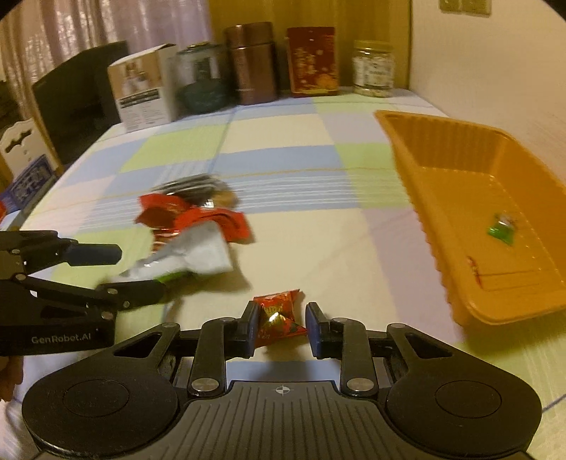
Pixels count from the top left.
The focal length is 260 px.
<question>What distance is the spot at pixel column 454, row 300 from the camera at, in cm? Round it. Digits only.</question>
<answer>15</answer>
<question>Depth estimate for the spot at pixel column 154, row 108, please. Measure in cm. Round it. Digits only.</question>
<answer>49</answer>
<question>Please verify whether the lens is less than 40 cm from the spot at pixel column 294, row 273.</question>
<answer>yep</answer>
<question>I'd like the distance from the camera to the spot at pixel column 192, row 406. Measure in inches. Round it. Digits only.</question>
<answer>2</answer>
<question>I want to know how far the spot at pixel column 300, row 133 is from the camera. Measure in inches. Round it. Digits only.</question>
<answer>15</answer>
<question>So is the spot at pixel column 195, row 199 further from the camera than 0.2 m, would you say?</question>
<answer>yep</answer>
